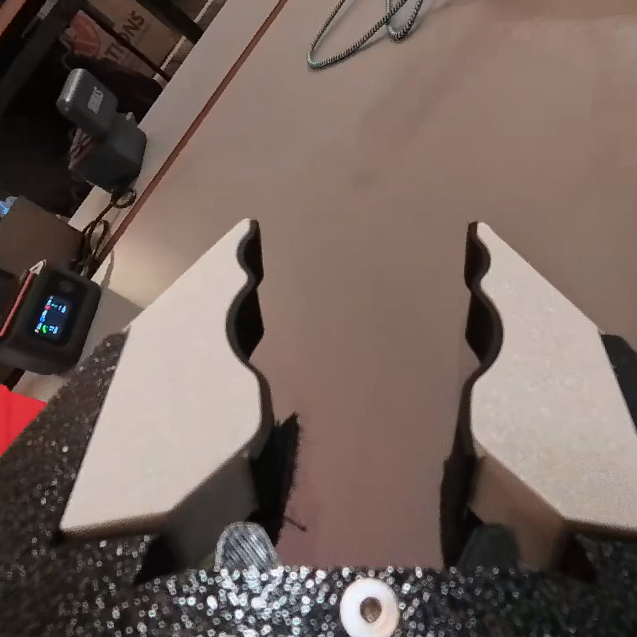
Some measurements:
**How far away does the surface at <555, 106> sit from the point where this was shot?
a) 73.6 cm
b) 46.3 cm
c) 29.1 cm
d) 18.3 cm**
d)

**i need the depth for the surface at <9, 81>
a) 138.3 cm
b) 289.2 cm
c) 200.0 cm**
a)

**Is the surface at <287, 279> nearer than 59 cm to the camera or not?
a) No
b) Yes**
b)

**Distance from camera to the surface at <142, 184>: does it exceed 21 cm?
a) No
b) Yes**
b)

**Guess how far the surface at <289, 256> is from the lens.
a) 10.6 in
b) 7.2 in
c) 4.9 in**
a)

